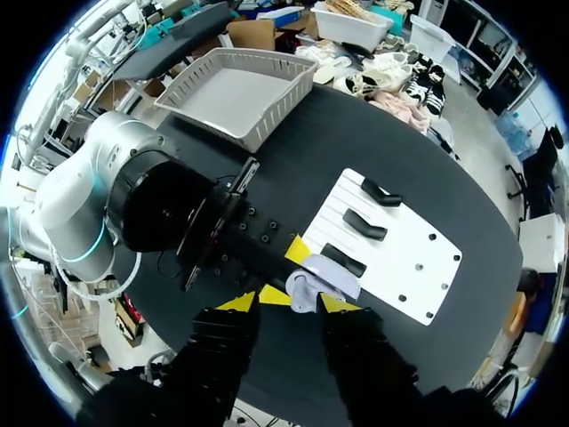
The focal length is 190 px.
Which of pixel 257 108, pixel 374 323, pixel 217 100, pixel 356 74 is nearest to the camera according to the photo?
pixel 374 323

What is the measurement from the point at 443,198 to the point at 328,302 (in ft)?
1.148

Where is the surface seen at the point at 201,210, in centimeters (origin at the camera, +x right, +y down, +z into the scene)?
(-7.0, -1.1, 14.0)

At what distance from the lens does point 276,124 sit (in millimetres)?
331

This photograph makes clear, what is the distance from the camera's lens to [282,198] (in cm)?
31.5

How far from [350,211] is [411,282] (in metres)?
0.167

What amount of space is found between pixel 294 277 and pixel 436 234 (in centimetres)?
29.8

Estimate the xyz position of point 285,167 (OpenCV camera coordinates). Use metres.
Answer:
(-0.005, -0.099, 0.324)

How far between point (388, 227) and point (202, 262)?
0.899 feet

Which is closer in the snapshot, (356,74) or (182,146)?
(182,146)

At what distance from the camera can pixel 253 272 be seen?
14.1 centimetres

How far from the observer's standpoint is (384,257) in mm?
273

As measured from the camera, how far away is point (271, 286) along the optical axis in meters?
0.138

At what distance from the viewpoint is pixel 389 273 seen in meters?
0.268

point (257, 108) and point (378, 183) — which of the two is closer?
point (378, 183)

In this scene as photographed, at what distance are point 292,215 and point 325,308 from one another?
0.225 meters

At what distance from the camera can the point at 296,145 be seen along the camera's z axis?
329mm

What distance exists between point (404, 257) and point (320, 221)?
0.157m

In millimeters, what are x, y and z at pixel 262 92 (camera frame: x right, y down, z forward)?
(-61, -312, 364)

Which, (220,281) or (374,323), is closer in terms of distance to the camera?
(374,323)

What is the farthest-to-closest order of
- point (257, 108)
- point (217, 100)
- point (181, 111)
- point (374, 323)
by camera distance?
point (217, 100), point (257, 108), point (181, 111), point (374, 323)

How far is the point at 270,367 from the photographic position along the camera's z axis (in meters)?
0.272

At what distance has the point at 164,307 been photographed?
31.1 centimetres
